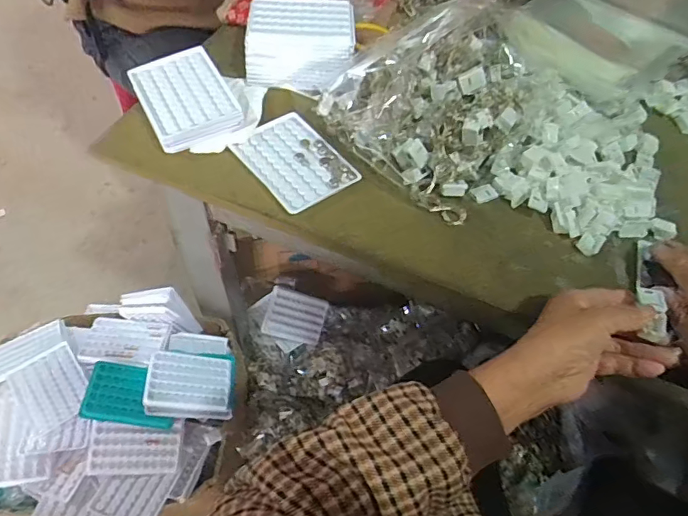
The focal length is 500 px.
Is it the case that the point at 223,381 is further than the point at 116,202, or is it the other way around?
the point at 116,202

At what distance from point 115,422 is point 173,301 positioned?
21.4 cm

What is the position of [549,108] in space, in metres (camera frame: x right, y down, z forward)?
(0.251, -0.183, 0.608)

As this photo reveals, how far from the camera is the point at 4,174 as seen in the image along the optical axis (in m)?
1.504

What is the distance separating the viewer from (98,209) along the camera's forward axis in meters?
1.377

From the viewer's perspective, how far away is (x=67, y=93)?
5.880 ft

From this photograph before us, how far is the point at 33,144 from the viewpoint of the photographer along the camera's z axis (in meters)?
1.601

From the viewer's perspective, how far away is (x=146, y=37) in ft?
2.805

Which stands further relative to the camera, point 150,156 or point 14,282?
point 14,282

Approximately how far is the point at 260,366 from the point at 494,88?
0.761 metres

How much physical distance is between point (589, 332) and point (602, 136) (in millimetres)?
320

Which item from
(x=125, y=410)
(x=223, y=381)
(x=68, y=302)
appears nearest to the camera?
(x=125, y=410)

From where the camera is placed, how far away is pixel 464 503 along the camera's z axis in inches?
19.78

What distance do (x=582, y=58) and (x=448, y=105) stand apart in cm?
26.9

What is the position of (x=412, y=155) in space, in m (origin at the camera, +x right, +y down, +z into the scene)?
(0.073, -0.109, 0.527)

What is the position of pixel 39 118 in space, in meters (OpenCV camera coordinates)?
(-1.047, -0.480, 1.710)

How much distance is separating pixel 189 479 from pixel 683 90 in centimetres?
89.1

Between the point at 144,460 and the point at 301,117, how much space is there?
1.801 feet

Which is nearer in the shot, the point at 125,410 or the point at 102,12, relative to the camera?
the point at 125,410

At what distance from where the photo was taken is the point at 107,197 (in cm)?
140.3

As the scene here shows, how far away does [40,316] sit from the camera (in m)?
1.172

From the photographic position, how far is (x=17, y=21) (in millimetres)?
2060

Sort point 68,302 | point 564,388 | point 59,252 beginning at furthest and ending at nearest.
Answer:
point 59,252, point 68,302, point 564,388
